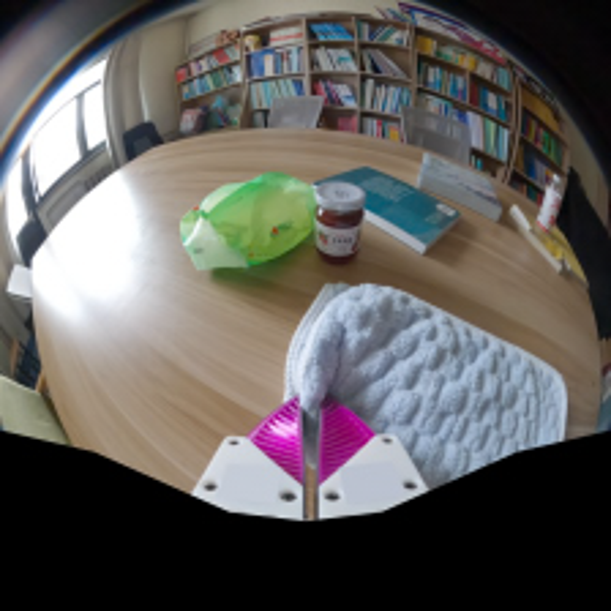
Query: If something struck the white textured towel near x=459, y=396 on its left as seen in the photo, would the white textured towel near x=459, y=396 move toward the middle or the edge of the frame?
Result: the edge
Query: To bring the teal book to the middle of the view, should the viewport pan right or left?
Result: right
